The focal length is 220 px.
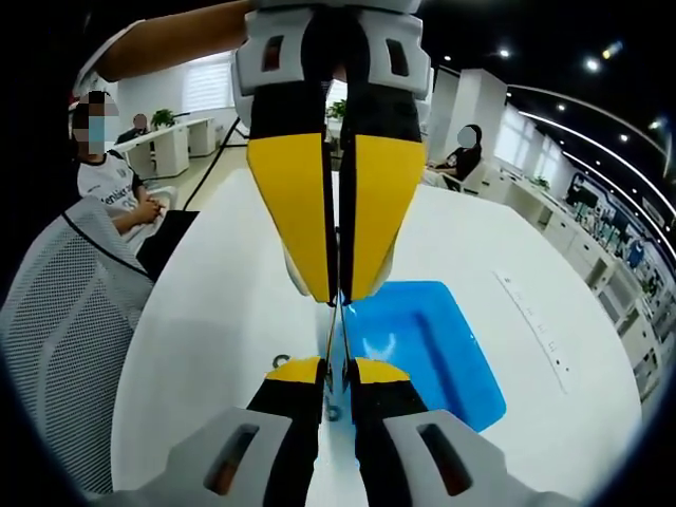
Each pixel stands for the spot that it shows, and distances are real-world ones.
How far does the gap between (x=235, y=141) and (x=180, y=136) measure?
148.2 centimetres

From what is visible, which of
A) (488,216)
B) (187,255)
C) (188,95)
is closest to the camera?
(187,255)

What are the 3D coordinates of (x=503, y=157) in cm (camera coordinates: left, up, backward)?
(-358.5, 220.1, -357.9)

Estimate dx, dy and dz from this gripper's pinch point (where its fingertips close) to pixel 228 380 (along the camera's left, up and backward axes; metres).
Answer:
(0.106, -0.050, -0.037)

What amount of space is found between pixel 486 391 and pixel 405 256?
0.821ft

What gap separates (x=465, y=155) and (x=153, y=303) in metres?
2.430

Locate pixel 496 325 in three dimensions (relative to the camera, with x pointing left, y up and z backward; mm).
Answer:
(-231, -100, -260)

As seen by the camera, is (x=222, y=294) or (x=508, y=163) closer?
(x=222, y=294)

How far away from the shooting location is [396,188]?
2.19 inches

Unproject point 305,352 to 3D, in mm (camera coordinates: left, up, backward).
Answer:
(34, -93, -204)

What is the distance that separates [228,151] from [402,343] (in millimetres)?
4542

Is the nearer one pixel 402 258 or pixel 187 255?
pixel 187 255

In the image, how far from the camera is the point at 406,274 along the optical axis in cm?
32.3

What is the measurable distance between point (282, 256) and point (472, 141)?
2.167m

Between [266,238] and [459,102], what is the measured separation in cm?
452.0

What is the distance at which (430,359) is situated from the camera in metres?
0.210

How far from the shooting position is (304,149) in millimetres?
52

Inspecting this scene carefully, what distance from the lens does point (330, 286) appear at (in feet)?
0.198

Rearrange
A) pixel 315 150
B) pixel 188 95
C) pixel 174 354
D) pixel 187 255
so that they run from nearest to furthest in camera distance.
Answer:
pixel 315 150, pixel 174 354, pixel 187 255, pixel 188 95

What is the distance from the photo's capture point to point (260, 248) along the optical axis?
12.52 inches

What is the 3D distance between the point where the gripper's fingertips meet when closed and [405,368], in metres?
0.108

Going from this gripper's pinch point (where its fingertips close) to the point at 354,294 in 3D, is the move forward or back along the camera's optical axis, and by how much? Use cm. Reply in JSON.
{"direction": "back", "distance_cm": 6.5}

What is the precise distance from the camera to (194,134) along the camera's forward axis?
2.886 meters

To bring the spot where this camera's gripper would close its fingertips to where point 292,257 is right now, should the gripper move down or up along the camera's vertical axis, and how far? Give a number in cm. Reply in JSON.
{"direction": "up", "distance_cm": 6.2}

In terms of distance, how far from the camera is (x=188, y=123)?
2.450 meters

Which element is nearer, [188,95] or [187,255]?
[187,255]

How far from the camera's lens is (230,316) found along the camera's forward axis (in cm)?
21.9
